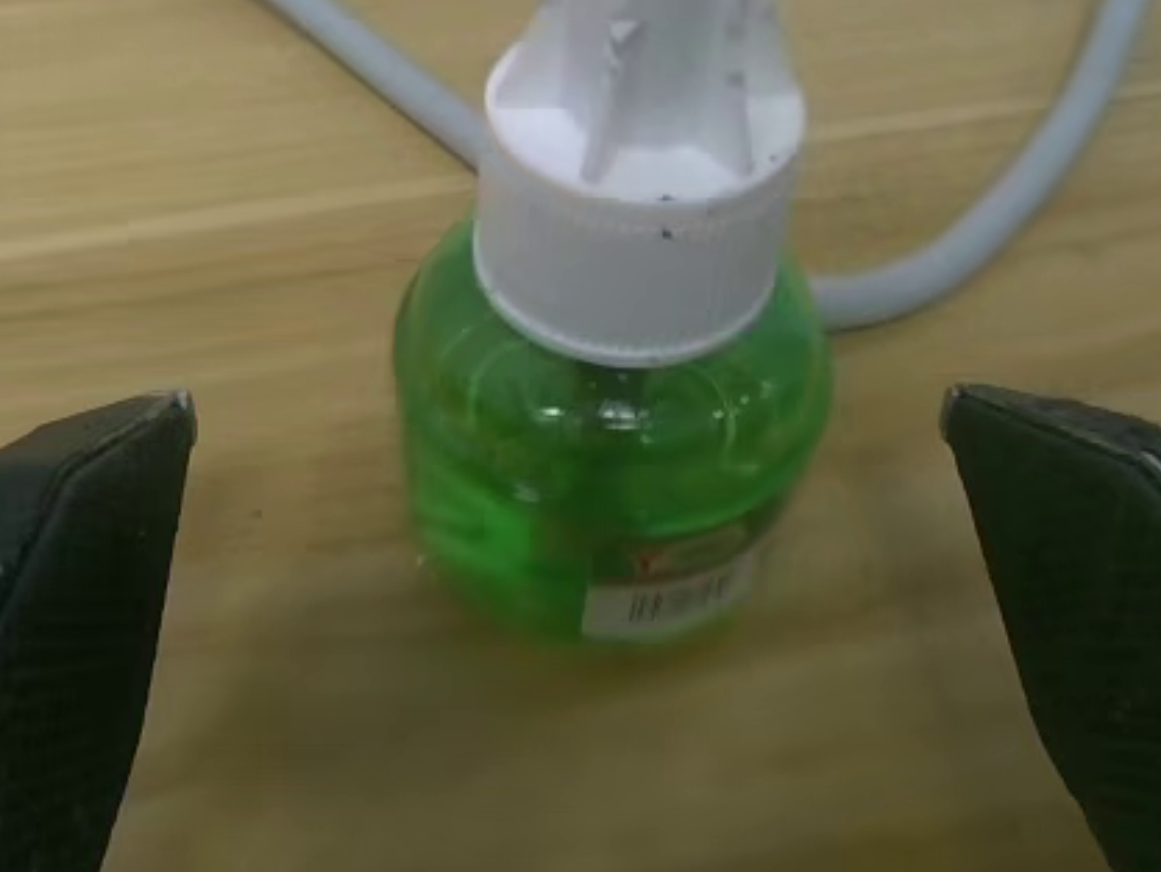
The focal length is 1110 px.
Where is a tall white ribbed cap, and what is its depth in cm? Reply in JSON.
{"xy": [647, 115], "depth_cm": 7.3}
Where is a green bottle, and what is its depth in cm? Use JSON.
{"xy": [611, 357], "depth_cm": 8.5}
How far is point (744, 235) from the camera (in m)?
0.079
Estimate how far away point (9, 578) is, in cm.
6.5
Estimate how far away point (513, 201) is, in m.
0.079
